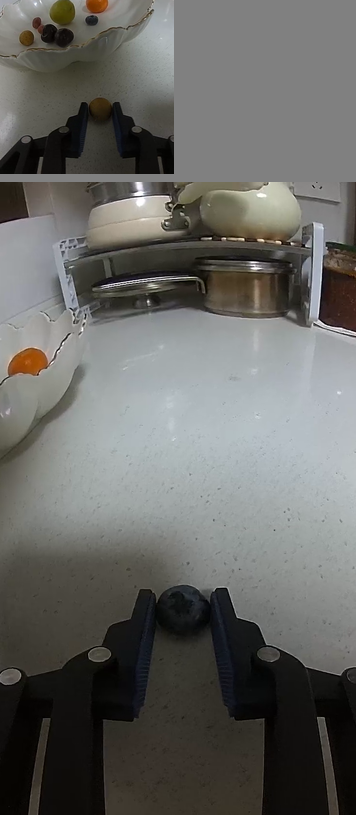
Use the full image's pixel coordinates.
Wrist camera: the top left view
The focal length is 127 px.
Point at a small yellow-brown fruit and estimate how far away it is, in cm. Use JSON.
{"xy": [100, 108], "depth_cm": 11.0}
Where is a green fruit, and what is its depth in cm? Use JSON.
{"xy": [62, 12], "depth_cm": 18.9}
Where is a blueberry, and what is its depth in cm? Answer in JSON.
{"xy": [91, 20], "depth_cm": 20.3}
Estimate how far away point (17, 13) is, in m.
0.204
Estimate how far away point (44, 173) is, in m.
0.040
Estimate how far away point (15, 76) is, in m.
0.160
